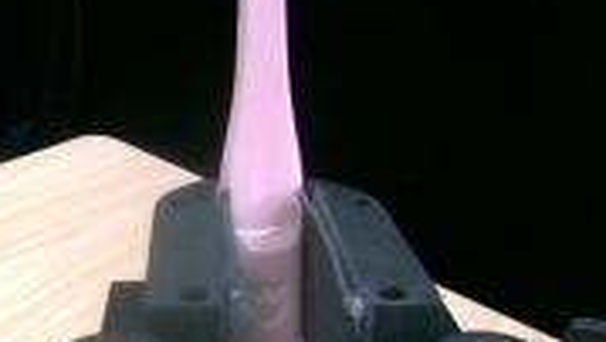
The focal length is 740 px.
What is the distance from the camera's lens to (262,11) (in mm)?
99

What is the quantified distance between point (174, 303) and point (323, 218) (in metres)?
0.025

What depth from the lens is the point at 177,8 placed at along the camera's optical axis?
4.605 feet

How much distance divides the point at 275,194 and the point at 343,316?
21 millimetres

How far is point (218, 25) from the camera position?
1.359 m

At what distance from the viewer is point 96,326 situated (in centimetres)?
42.3

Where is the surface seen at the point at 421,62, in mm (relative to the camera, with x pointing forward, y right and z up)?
(1171, 175, 164)

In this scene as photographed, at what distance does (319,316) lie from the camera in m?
0.087

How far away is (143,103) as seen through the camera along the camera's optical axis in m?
1.494

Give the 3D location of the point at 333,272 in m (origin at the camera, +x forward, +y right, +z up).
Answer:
(0.082, 0.003, -0.011)

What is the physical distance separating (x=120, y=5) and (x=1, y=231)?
1.055 metres

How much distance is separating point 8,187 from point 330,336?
0.512m

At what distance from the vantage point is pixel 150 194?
1.929ft

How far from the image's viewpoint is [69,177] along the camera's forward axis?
58.1 cm

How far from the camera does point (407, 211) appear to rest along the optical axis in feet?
4.042

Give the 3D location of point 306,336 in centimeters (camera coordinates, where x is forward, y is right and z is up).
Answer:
(9.5, 0.0, -2.1)
